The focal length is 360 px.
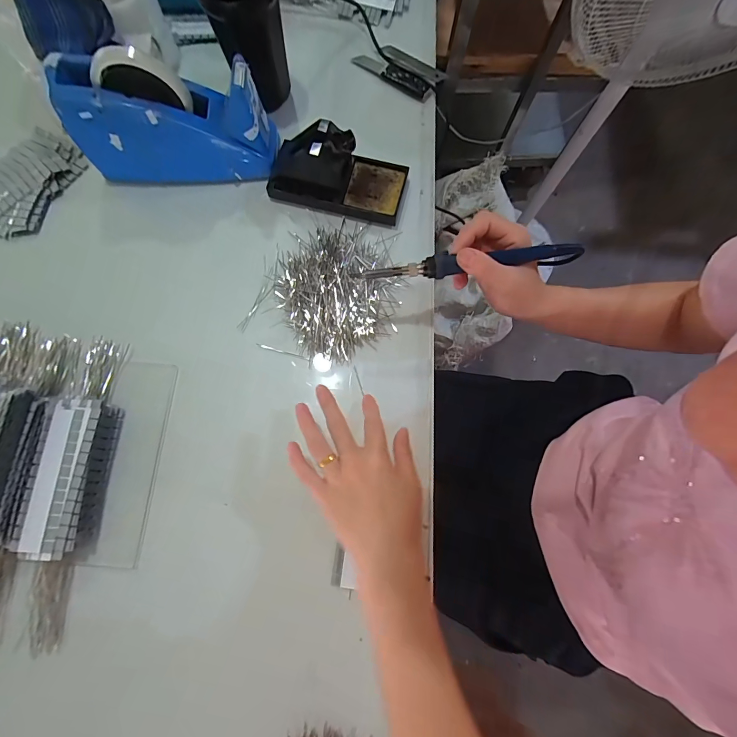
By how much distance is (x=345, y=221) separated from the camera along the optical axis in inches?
17.08

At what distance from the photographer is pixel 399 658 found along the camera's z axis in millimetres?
245

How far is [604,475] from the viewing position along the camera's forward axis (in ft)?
1.190

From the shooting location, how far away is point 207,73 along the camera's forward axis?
507mm

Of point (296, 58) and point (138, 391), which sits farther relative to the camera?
point (296, 58)

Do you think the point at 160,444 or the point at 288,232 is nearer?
the point at 160,444

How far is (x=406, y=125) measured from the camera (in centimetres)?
47.6

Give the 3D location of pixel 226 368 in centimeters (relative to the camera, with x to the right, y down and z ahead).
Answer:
(-15.7, 0.0, 39.4)

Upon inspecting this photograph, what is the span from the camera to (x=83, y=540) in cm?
34.0

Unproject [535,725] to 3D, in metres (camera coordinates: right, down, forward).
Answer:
(0.491, 1.049, 1.044)

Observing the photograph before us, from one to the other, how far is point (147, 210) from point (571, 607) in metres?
0.671

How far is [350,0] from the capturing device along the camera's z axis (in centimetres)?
48.4

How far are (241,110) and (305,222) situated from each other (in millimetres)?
125

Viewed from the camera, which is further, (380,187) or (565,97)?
(565,97)

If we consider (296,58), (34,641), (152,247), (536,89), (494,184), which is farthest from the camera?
(536,89)

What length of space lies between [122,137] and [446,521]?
588mm

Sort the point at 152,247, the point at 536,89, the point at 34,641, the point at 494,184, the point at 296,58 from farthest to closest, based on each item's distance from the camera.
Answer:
the point at 536,89
the point at 494,184
the point at 296,58
the point at 152,247
the point at 34,641

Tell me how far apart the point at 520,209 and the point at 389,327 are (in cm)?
121.0

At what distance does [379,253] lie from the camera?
0.424 meters

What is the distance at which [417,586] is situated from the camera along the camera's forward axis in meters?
0.260

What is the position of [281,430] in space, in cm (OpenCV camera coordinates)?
(-9.6, 6.8, 39.0)

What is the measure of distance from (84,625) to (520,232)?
549 mm

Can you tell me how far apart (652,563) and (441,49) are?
1.175 metres
